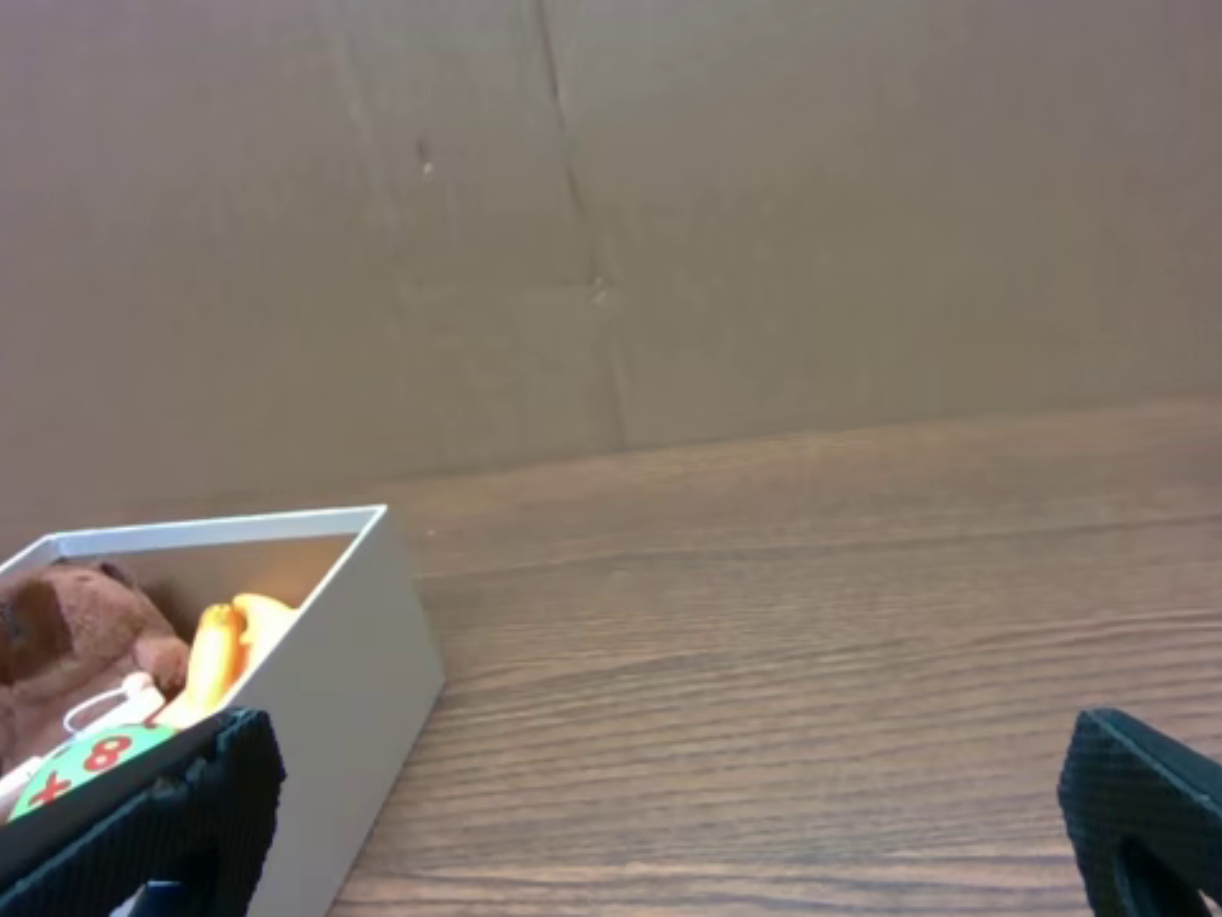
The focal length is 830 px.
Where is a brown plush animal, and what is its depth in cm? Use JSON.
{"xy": [47, 638], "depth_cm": 34.0}
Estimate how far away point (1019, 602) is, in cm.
40.9
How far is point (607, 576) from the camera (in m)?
0.488
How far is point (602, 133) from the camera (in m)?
0.551
